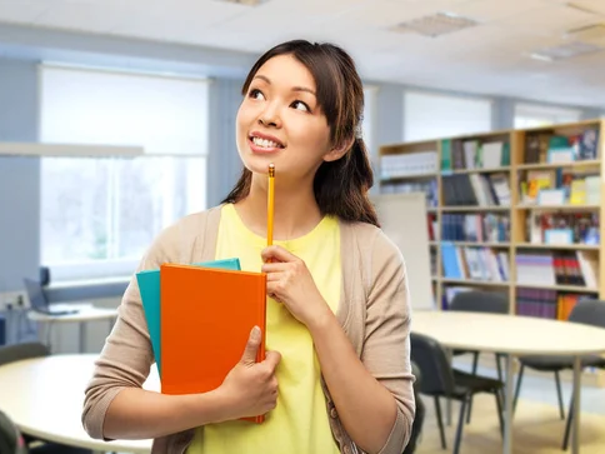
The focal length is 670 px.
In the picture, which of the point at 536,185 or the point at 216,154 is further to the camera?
the point at 216,154

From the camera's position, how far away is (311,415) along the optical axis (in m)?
0.89

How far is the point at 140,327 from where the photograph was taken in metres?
0.91

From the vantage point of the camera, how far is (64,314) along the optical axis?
493 cm

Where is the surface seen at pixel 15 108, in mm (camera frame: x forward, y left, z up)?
(5763, 2475, 1025)

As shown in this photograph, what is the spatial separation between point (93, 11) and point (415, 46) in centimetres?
297

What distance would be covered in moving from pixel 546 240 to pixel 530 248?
286 millimetres

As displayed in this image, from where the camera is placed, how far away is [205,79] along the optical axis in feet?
22.6

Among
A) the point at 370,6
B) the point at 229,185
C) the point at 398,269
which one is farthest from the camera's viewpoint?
the point at 229,185

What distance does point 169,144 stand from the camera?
263 inches

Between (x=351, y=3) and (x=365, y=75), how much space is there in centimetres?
273

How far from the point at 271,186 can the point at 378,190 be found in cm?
683

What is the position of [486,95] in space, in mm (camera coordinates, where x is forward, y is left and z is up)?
(9220, -2510, 1788)

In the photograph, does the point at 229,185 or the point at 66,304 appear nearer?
the point at 66,304

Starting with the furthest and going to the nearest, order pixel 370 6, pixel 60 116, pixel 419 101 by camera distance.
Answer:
pixel 419 101 → pixel 60 116 → pixel 370 6

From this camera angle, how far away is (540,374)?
5919mm

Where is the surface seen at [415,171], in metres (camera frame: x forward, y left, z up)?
(6.87, -1.15, 0.56)

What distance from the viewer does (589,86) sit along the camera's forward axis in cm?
881

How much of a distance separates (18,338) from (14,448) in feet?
13.4

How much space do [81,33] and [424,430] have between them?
4161 mm

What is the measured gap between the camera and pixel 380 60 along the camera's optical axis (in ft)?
22.9

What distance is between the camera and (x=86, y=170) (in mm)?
6412

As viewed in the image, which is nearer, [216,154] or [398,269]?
[398,269]
